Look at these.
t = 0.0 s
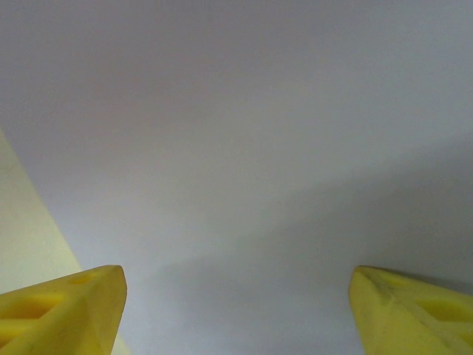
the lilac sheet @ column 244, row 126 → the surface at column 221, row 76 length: 0.017 metres.
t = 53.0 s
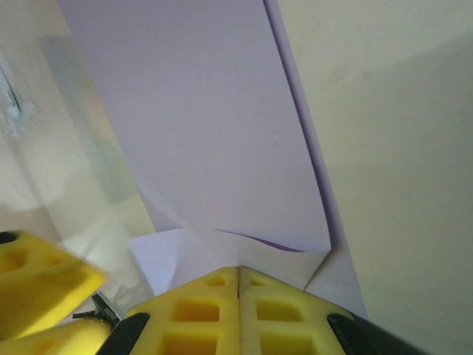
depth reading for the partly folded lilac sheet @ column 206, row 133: 0.083 metres.
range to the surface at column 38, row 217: 0.634 metres.
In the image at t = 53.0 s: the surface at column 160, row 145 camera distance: 0.105 metres.
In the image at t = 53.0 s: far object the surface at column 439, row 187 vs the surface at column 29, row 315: The surface at column 29, row 315.
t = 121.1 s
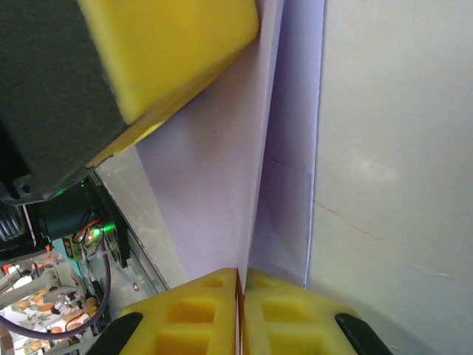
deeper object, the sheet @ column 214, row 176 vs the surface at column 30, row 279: The surface at column 30, row 279.
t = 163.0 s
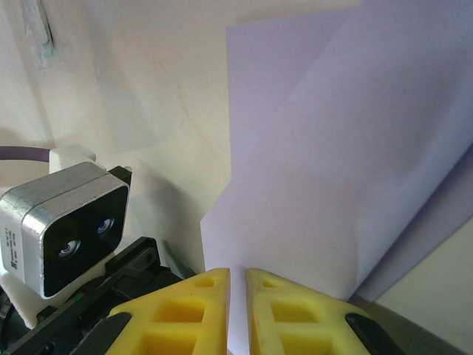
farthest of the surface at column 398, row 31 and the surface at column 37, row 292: The surface at column 37, row 292.
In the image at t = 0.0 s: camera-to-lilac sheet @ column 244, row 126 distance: 0.092 metres.
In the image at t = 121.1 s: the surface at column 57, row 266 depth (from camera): 1.202 metres.
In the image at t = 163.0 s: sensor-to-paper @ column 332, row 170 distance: 0.071 metres.
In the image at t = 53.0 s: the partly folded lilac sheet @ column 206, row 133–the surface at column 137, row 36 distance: 0.041 metres.
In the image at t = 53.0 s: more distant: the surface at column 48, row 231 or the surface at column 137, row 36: The surface at column 48, row 231.
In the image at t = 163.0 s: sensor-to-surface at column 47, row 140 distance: 0.633 metres.
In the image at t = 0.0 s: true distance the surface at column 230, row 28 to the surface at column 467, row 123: 0.066 metres.
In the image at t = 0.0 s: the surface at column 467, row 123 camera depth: 0.069 metres.
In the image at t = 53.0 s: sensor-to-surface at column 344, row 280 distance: 0.063 metres.
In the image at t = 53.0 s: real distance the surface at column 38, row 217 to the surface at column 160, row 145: 0.675 metres.
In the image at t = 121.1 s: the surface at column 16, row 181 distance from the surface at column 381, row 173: 0.097 metres.
